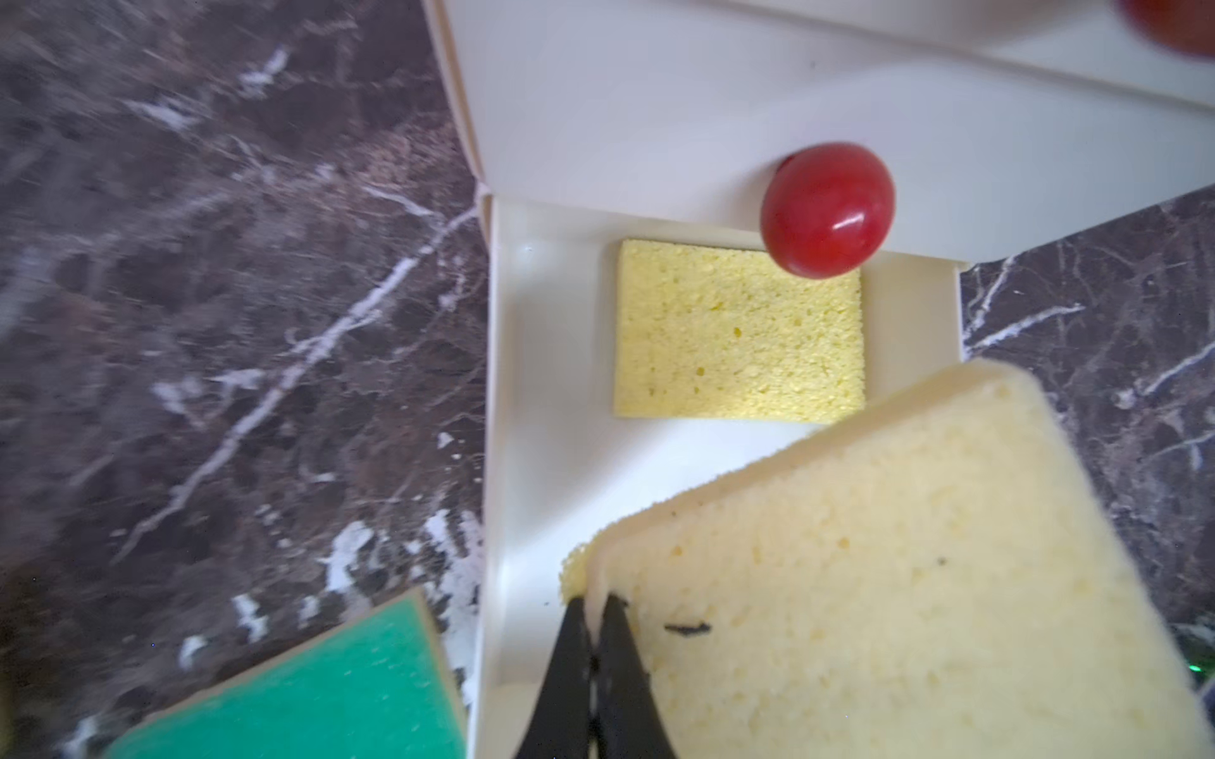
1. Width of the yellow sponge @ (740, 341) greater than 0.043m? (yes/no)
Yes
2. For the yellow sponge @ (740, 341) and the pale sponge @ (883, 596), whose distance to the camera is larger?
The yellow sponge
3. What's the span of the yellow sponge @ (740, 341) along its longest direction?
Approx. 0.121m
